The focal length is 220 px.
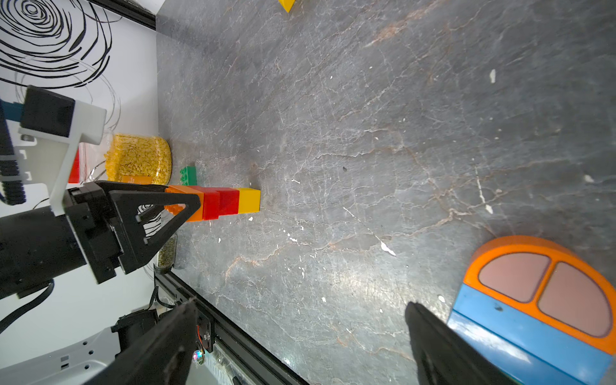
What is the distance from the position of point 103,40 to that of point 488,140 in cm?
90.3

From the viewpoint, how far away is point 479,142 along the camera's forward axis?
161 millimetres

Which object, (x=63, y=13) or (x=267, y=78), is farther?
(x=63, y=13)

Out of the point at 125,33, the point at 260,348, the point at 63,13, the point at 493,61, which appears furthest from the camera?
the point at 125,33

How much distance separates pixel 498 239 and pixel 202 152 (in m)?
0.48

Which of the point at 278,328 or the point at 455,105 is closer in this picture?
the point at 455,105

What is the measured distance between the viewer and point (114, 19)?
0.62m

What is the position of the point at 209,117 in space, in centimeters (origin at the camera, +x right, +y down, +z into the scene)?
(-18.9, -14.2, 44.0)

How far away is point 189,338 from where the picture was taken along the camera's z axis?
0.09 metres

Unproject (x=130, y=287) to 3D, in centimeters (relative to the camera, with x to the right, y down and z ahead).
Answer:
(-53.3, 27.7, 67.1)

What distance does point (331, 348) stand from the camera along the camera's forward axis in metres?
0.26

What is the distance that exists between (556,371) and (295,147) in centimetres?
26.6

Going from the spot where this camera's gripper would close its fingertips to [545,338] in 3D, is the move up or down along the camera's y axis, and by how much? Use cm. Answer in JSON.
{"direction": "down", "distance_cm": 2.5}

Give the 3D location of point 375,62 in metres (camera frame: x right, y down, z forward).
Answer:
(0.072, -0.119, 0.211)

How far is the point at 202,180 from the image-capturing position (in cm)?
46.5

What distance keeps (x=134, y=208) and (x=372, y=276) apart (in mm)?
230

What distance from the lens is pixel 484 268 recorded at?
0.14 metres

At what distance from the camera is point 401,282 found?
0.660 ft

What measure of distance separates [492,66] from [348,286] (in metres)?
0.22

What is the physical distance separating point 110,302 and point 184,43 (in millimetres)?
708

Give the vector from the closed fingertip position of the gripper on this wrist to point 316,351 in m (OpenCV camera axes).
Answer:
(0.018, 0.136, 0.176)

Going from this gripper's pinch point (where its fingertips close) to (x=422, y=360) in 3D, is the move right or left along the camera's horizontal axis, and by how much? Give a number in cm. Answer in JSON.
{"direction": "right", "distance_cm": 4.7}

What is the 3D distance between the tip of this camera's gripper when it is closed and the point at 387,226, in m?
0.14

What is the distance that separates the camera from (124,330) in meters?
0.40

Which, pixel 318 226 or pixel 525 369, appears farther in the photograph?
pixel 318 226

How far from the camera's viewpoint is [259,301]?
13.63 inches

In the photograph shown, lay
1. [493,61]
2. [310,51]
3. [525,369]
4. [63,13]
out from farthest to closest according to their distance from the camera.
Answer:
[63,13]
[310,51]
[493,61]
[525,369]
